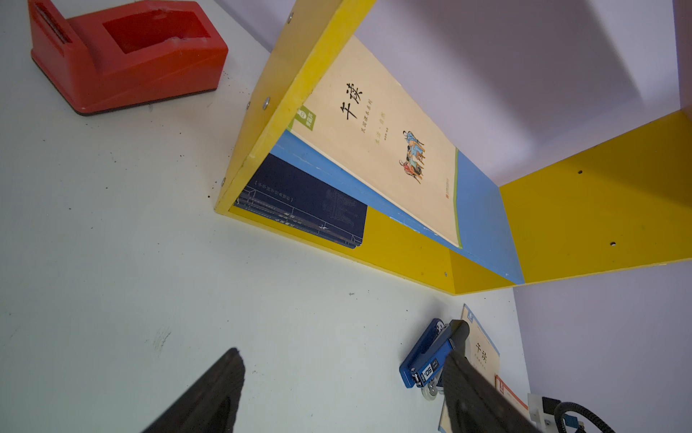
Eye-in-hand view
left-right and up-down from the tool axis to the red tape dispenser at (123, 56): 20.3 cm to the left / 11.5 cm up
L/R of the blue-and-black stapler at (423, 355) w.r.t. gripper: right
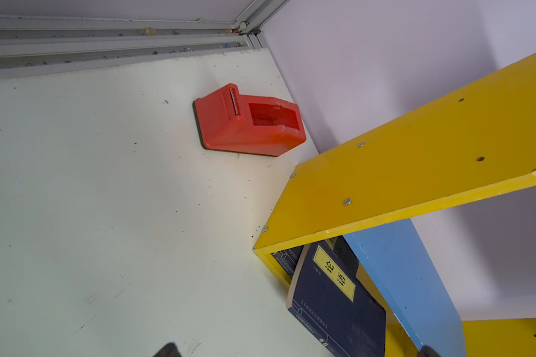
left-right and up-down from the tool axis to the red tape dispenser: 6.1 cm to the left / 1.7 cm up
L/R of the dark navy book w.r.t. gripper: right
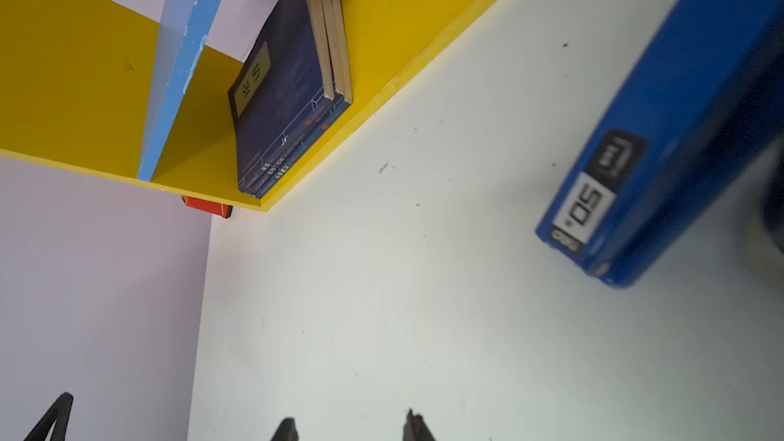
left-right and up-down from the tool axis to the blue-and-black stapler at (680, 121): 9.3 cm to the right / 7.4 cm up
